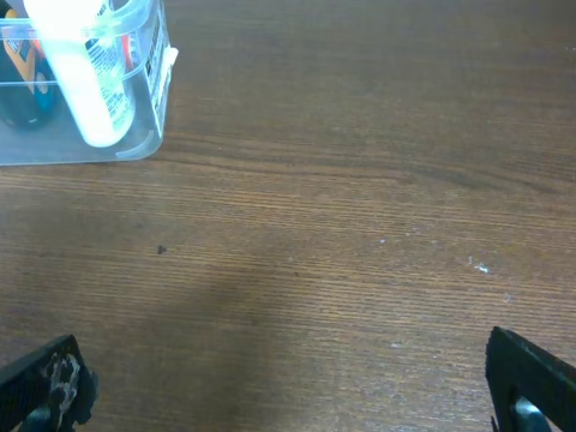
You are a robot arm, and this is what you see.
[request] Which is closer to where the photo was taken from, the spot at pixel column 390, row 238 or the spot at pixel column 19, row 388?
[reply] spot at pixel column 19, row 388
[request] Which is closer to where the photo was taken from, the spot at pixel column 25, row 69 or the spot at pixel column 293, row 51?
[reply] spot at pixel column 25, row 69
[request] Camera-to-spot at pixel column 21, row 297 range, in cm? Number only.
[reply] 19.5
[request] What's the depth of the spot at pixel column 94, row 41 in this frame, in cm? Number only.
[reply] 17.4
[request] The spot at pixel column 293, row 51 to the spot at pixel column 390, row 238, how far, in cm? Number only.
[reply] 19.0
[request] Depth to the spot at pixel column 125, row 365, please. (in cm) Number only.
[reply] 18.1
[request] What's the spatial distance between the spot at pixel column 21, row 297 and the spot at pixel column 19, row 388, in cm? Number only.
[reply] 15.7
